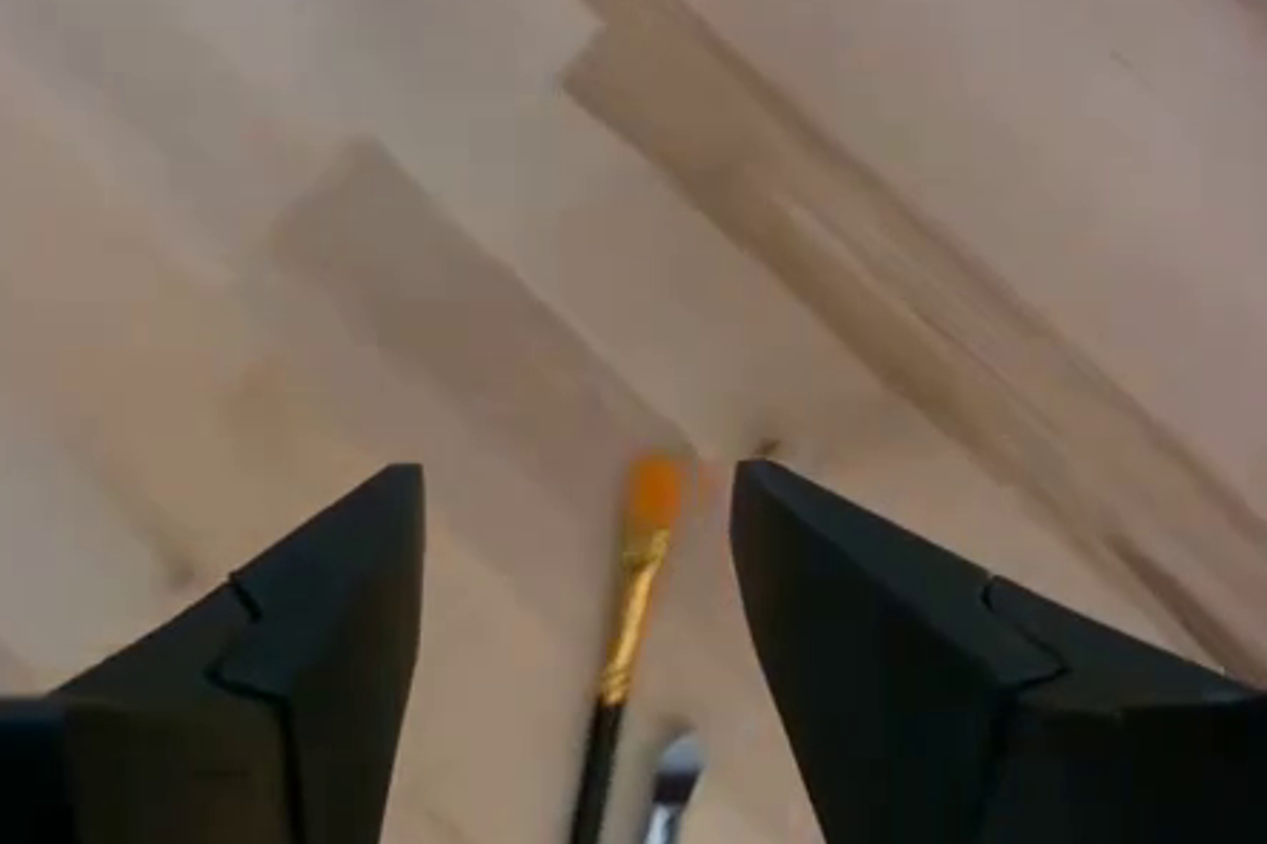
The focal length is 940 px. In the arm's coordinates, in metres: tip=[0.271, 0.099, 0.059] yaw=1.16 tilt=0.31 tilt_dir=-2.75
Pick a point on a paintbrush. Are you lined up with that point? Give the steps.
Paintbrush: at (650, 502)
Going straight down, the gripper lands at: (648, 398)
Offset right in the picture: about 0.001 m
Offset up in the picture: about -0.020 m
Picture right, in the arm's axes = (cos(yaw), sin(yaw)) = (cos(1.16), sin(1.16)) = (0.399, 0.917)
Picture up, in the arm's axes = (-sin(yaw), cos(yaw)) = (-0.917, 0.399)
Move = offset right * picture right + offset up * picture up = 0.001 * (0.399, 0.917) + (-0.020) * (-0.917, 0.399) = (0.019, -0.007) m
Goal = tip + move = (0.271, 0.099) + (0.019, -0.007) = (0.290, 0.092) m
Length of the move = sqrt(0.019^2 + (-0.007)^2) = 0.02025 m
Lined up (within 0.02 m)? 0.02025 >= 0.02, so no
